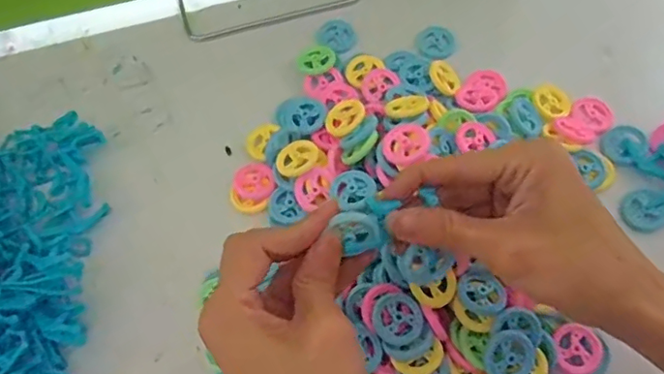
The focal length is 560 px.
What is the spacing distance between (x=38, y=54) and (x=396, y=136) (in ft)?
0.972

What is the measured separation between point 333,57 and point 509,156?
7.86 inches

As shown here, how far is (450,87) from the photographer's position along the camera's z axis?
41.3 centimetres

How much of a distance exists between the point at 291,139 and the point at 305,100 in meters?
0.035

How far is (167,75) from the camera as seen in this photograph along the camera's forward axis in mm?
432

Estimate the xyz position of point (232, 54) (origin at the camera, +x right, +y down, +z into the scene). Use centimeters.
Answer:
(-7.8, -10.4, 43.8)

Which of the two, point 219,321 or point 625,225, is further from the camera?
point 625,225

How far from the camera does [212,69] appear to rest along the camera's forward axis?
1.418ft

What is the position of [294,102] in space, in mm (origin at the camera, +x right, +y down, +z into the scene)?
(-27, -62, 409)

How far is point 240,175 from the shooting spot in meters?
0.387

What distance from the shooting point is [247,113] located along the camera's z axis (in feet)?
1.361

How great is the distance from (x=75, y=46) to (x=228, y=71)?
0.421 ft

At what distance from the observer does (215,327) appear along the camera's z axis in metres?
0.241

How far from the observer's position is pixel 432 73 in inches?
16.15

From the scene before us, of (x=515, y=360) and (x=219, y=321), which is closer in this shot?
(x=219, y=321)

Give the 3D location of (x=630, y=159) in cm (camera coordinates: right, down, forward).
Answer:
(20.6, -1.9, 38.6)

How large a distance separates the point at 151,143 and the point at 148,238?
6.9 centimetres

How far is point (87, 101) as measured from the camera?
420 mm

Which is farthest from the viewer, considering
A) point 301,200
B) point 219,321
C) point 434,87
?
point 434,87

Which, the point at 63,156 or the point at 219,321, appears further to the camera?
the point at 63,156

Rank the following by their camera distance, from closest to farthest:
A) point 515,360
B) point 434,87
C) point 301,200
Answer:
1. point 515,360
2. point 301,200
3. point 434,87

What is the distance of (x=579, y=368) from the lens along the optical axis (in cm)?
33.1

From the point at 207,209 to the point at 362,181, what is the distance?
0.116 metres
